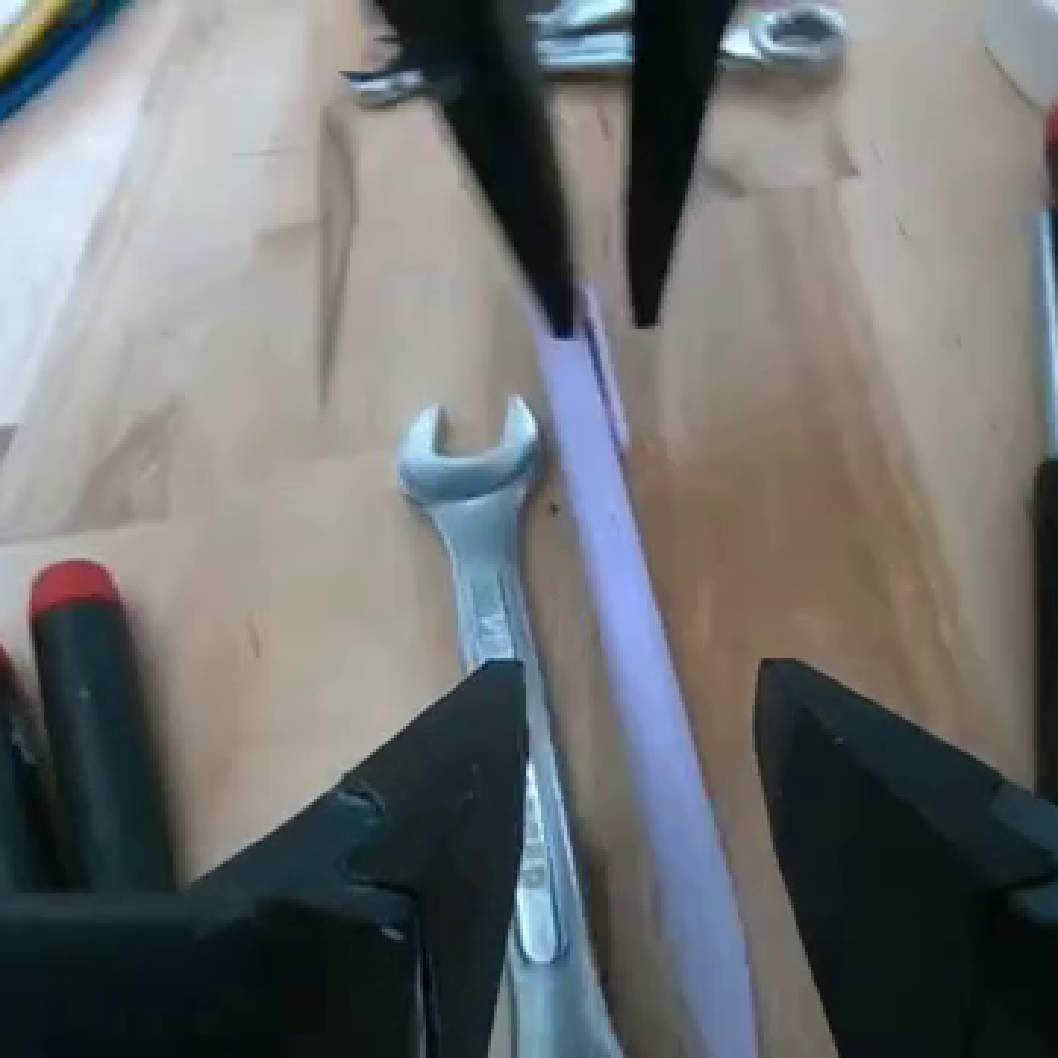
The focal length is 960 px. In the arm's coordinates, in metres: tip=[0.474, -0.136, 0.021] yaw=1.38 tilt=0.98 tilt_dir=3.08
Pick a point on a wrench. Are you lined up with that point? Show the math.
Wrench: pixel (465, 489)
Going straight down, the gripper lands at: (678, 773)
Offset right in the picture ≈ -0.032 m
Offset up in the picture ≈ 0.051 m
Picture right, in the arm's axes = (cos(yaw), sin(yaw)) = (cos(1.38), sin(1.38)) = (0.190, 0.982)
Picture up, in the arm's axes = (-sin(yaw), cos(yaw)) = (-0.982, 0.190)
Move = offset right × picture right + offset up × picture up = -0.032 × (0.190, 0.982) + 0.051 × (-0.982, 0.190) = (-0.056, -0.022) m
New position = tip + move = (0.474, -0.136) + (-0.056, -0.022) = (0.418, -0.158) m
Distance to move = √((-0.056)² + (-0.022)²) = 0.060 m
Lined up (within 0.02 m)? 0.060 ≥ 0.02, so no
